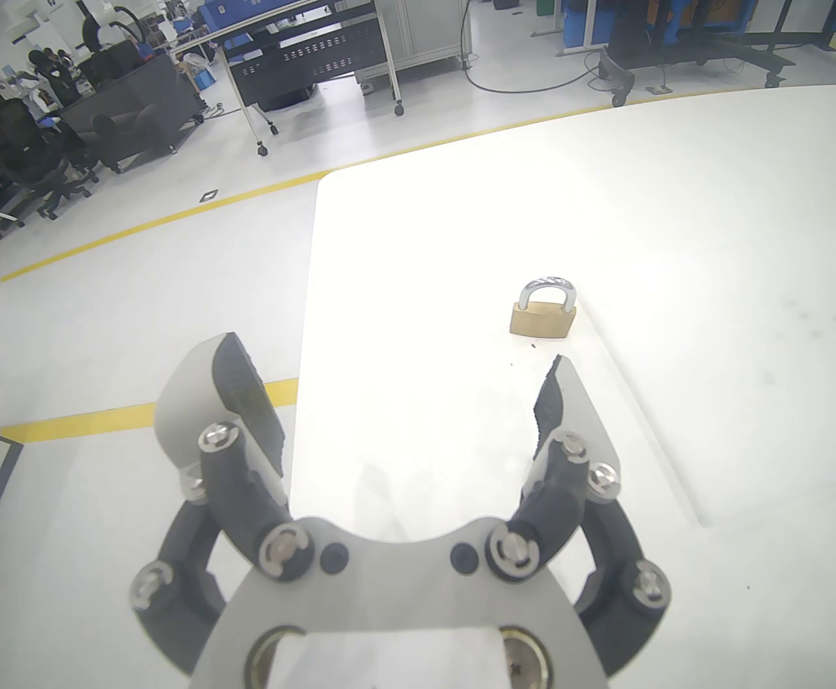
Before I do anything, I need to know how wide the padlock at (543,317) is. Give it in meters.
Around 0.045 m

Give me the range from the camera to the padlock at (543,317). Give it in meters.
Around 0.237 m

